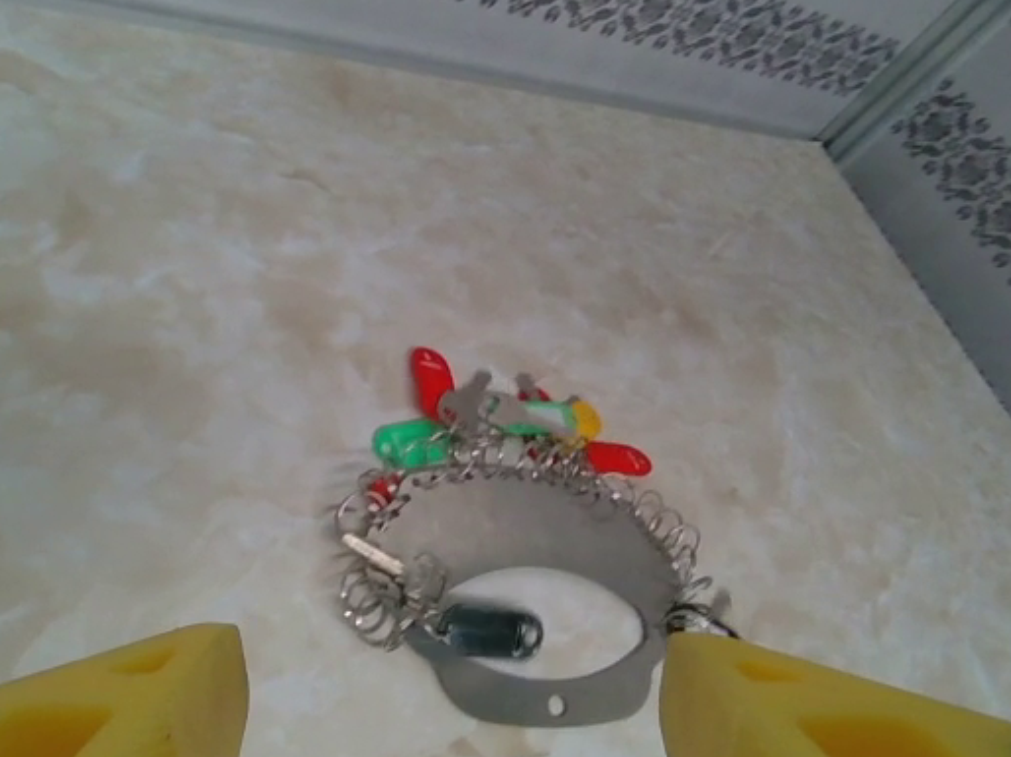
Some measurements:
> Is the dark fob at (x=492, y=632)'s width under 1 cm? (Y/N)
N.
